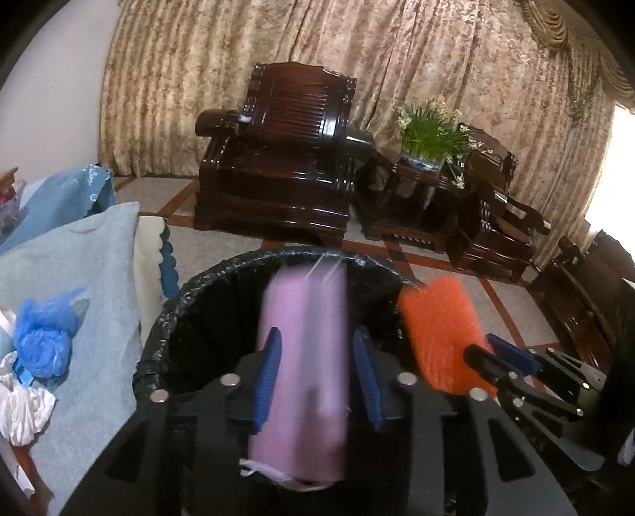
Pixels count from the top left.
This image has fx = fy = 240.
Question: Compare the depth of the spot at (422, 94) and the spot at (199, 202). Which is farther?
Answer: spot at (422, 94)

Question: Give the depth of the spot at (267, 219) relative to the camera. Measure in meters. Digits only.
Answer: 1.15

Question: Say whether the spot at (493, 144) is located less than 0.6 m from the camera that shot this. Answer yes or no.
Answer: No

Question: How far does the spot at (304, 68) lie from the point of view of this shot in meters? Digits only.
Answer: 1.21

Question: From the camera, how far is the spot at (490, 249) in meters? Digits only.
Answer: 1.33

